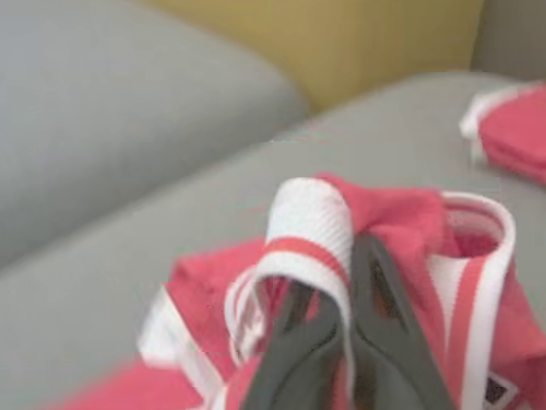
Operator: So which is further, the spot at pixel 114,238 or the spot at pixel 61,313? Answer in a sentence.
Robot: The spot at pixel 114,238 is the more distant one.
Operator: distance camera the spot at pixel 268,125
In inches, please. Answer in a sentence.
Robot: The camera is 24.3 inches from the spot at pixel 268,125.
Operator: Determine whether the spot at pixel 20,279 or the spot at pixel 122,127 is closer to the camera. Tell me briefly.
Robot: The spot at pixel 20,279, I think.
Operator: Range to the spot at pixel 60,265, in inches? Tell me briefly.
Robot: 13.9 inches or so.
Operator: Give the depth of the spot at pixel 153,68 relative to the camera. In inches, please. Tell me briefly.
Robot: Estimated at 24.7 inches.
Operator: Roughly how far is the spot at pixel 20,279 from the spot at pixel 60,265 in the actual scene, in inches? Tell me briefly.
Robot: About 0.9 inches.
